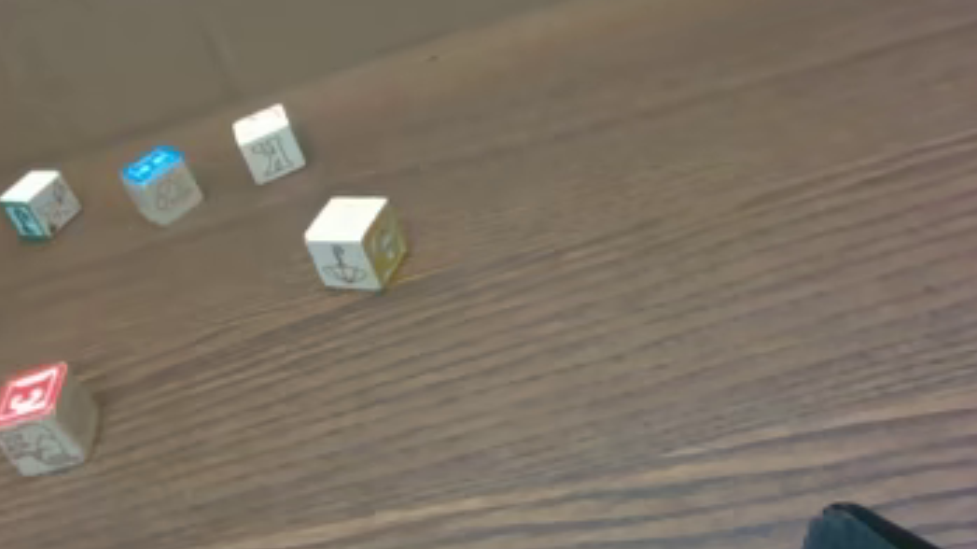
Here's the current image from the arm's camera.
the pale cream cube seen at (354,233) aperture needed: 4.3 centimetres
